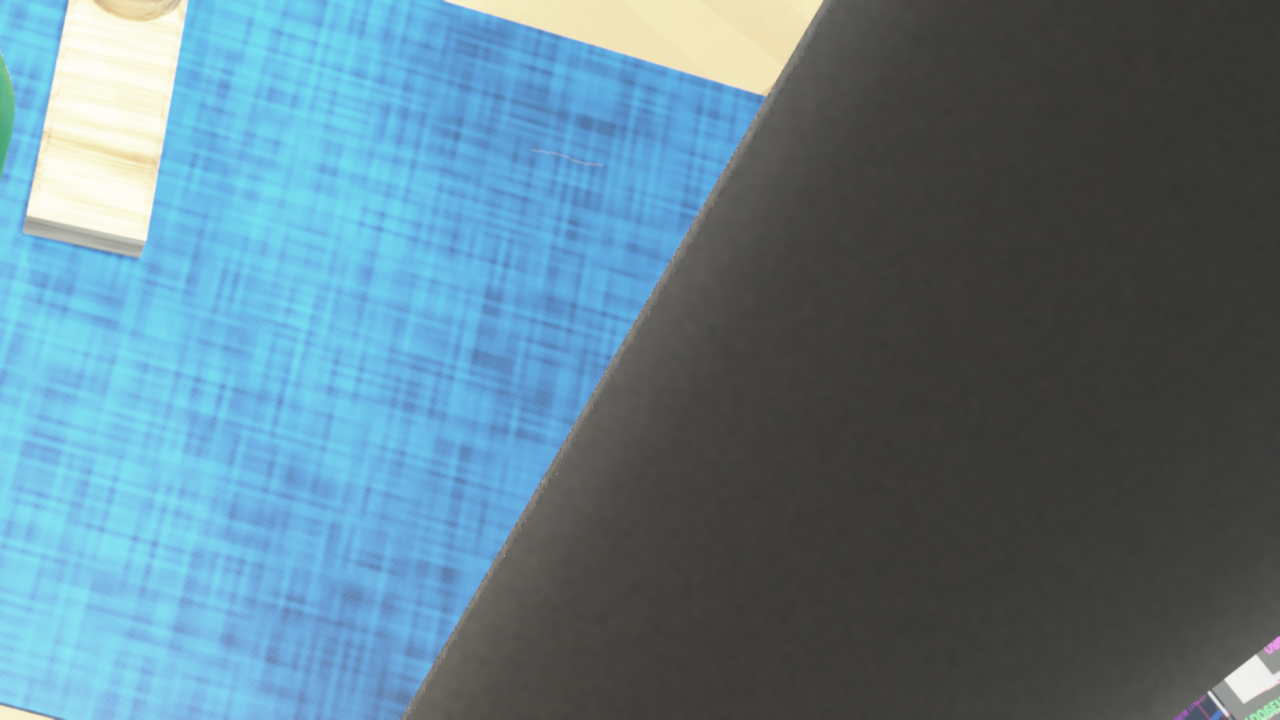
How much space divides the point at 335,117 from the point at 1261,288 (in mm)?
729

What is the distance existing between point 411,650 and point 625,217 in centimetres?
15.0

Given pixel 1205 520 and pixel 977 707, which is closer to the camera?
pixel 1205 520

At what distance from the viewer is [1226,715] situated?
891mm

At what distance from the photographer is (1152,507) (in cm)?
25.8

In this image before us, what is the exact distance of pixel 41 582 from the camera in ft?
2.765

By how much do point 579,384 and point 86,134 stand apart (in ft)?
0.463

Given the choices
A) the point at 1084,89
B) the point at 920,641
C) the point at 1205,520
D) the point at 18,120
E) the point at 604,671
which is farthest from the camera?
the point at 18,120

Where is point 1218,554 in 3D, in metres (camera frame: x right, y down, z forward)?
(0.043, 0.014, 0.263)

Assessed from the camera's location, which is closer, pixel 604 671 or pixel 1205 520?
pixel 1205 520

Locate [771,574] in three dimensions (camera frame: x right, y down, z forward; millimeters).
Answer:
(11, 18, 299)

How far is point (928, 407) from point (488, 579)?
0.146m

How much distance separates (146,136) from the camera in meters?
0.907

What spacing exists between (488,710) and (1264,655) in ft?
1.803

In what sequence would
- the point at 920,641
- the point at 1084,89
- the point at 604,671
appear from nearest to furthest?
the point at 1084,89 → the point at 920,641 → the point at 604,671

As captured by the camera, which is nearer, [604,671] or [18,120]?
[604,671]

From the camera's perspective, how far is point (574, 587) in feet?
1.127

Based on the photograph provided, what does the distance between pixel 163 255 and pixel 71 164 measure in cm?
3.3

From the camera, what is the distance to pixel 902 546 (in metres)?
0.281

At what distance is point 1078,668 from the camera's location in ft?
0.949

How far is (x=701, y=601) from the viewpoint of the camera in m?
0.315

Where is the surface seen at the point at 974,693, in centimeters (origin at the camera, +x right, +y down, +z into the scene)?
(2.8, 2.8, 29.9)

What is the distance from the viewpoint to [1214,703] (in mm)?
893
